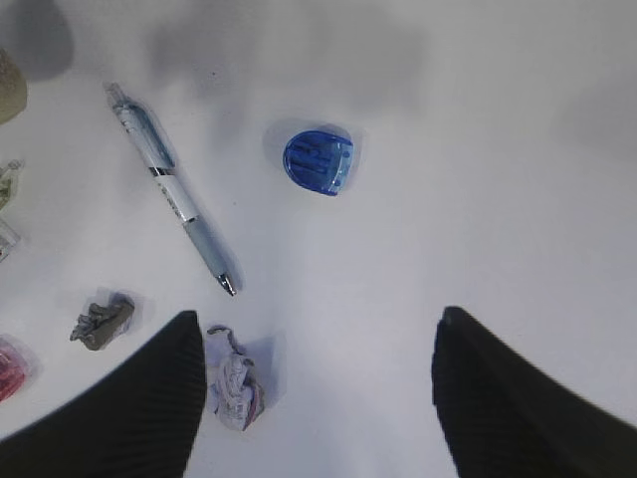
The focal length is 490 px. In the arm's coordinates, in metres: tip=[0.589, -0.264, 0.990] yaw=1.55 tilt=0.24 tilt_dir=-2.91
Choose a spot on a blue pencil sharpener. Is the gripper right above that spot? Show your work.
Blue pencil sharpener: pixel (319, 162)
Where the gripper would land: (328, 200)
Offset right in the image ≈ -0.006 m
Offset up in the image ≈ 0.026 m
Image right, in the arm's axes = (cos(yaw), sin(yaw)) = (cos(1.55), sin(1.55)) = (0.021, 1.000)
Image up, in the arm's axes = (-sin(yaw), cos(yaw)) = (-1.000, 0.021)
Move = offset right · image right + offset up · image up = -0.006 · (0.021, 1.000) + 0.026 · (-1.000, 0.021) = (-0.026, -0.005) m
Goal = tip + move = (0.589, -0.264) + (-0.026, -0.005) = (0.563, -0.269) m
Distance to move = √((-0.026)² + (-0.005)²) = 0.026 m
Lined up (within 0.02 m)? 0.026 ≥ 0.02, so no
